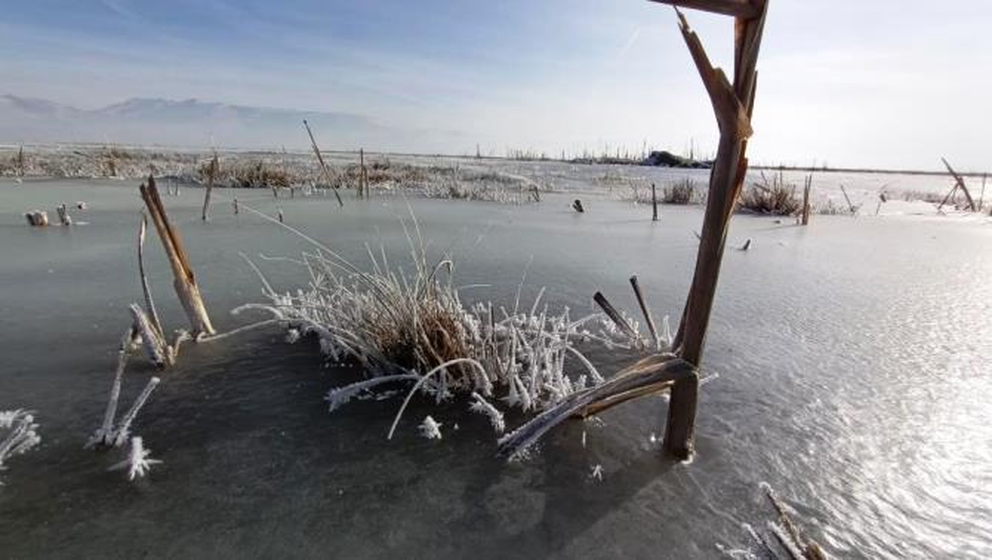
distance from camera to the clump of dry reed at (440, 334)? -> 55.2 centimetres
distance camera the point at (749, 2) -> 33.2 centimetres
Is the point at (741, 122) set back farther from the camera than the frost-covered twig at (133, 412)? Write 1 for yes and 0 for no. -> 0
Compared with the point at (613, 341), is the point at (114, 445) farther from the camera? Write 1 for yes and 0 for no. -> 0
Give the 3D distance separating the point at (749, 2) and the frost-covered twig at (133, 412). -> 48.1 centimetres
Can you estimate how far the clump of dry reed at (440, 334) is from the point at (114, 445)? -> 26.2 centimetres
